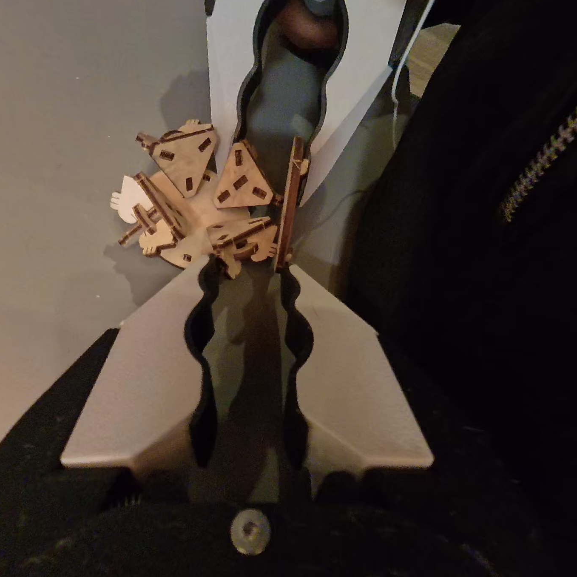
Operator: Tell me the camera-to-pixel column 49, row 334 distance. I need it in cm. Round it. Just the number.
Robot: 12
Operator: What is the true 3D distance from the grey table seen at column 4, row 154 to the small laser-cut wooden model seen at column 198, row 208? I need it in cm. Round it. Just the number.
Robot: 8
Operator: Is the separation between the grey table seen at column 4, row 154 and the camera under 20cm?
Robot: Yep.
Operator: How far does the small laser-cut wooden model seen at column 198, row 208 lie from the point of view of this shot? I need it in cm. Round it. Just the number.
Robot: 15
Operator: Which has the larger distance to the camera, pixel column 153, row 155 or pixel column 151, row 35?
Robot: pixel column 151, row 35
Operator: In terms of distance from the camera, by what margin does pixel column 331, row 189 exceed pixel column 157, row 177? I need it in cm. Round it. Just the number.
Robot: 6
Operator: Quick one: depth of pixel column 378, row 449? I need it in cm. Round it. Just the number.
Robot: 7
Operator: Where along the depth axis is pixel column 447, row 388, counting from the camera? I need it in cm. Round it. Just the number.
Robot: 14
